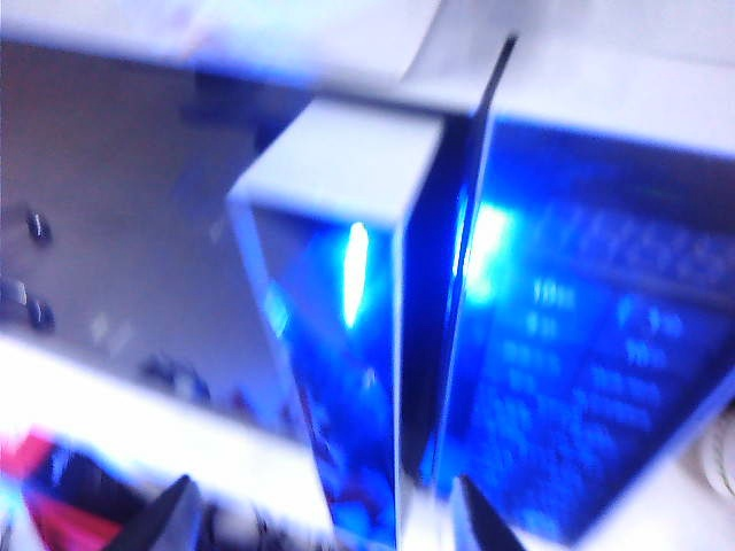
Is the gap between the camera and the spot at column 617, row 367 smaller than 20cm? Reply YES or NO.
YES.
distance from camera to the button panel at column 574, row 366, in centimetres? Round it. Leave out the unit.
16
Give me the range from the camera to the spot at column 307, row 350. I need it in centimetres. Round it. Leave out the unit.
14
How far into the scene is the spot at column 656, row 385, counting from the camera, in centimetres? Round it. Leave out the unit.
15
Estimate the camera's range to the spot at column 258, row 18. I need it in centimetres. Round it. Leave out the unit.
13
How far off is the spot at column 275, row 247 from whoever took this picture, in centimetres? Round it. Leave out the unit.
11
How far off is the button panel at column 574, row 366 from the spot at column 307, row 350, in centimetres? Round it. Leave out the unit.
8
